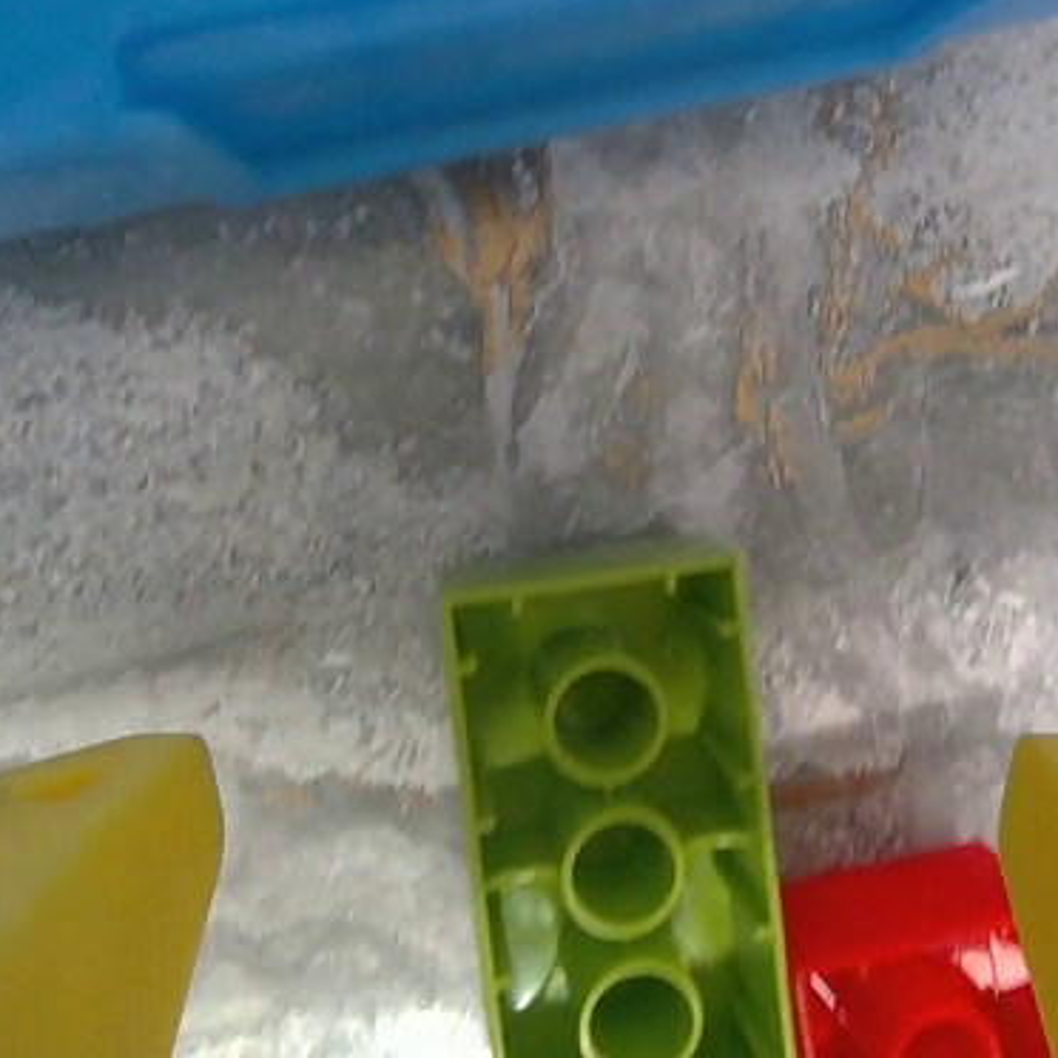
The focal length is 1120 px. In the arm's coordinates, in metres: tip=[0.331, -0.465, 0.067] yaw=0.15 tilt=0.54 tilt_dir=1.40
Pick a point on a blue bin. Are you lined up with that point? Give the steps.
Blue bin: pixel (527, 18)
Where the gripper would land: (568, 729)
Offset right in the picture ≈ -0.008 m
Offset up in the picture ≈ 0.061 m
Picture right, in the arm's axes = (cos(yaw), sin(yaw)) = (cos(0.15), sin(0.15)) = (0.989, 0.149)
Picture up, in the arm's axes = (-sin(yaw), cos(yaw)) = (-0.149, 0.989)
Move = offset right × picture right + offset up × picture up = -0.008 × (0.989, 0.149) + 0.061 × (-0.149, 0.989) = (-0.017, 0.059) m
New position = tip + move = (0.331, -0.465) + (-0.017, 0.059) = (0.314, -0.406) m
Length of the move = √((-0.017)² + 0.059²) = 0.061 m
Lined up (within 0.02 m)? 0.061 ≥ 0.02, so no
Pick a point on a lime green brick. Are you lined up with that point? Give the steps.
Lime green brick: pixel (607, 834)
Where the gripper would land: (568, 729)
Offset right in the picture ≈ 0.004 m
Offset up in the picture ≈ -0.012 m
Picture right, in the arm's axes = (cos(yaw), sin(yaw)) = (cos(0.15), sin(0.15)) = (0.989, 0.149)
Picture up, in the arm's axes = (-sin(yaw), cos(yaw)) = (-0.149, 0.989)
Move = offset right × picture right + offset up × picture up = 0.004 × (0.989, 0.149) + (-0.012) × (-0.149, 0.989) = (0.006, -0.011) m
New position = tip + move = (0.331, -0.465) + (0.006, -0.011) = (0.337, -0.476) m
Length of the move = √(0.006² + (-0.011)²) = 0.013 m
Lined up (within 0.02 m)? 0.013 < 0.02, so yes
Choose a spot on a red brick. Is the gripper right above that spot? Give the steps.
Red brick: pixel (908, 976)
Where the gripper would land: (568, 729)
Offset right in the picture ≈ 0.037 m
Offset up in the picture ≈ -0.028 m
Picture right, in the arm's axes = (cos(yaw), sin(yaw)) = (cos(0.15), sin(0.15)) = (0.989, 0.149)
Picture up, in the arm's axes = (-sin(yaw), cos(yaw)) = (-0.149, 0.989)
Move = offset right × picture right + offset up × picture up = 0.037 × (0.989, 0.149) + (-0.028) × (-0.149, 0.989) = (0.041, -0.022) m
New position = tip + move = (0.331, -0.465) + (0.041, -0.022) = (0.372, -0.487) m
Length of the move = √(0.041² + (-0.022)²) = 0.047 m
Lined up (within 0.02 m)? 0.047 ≥ 0.02, so no
